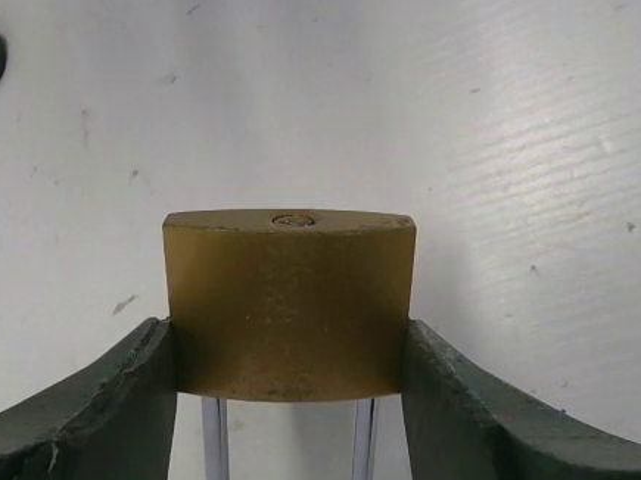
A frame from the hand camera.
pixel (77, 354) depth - 255 mm
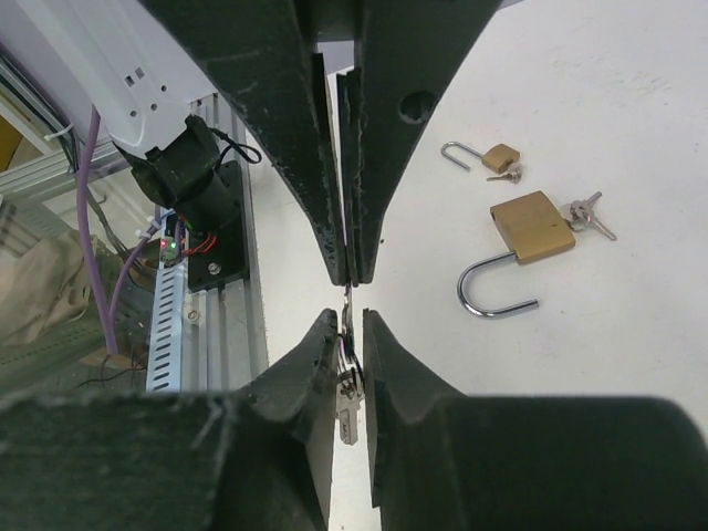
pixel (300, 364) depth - 95 mm
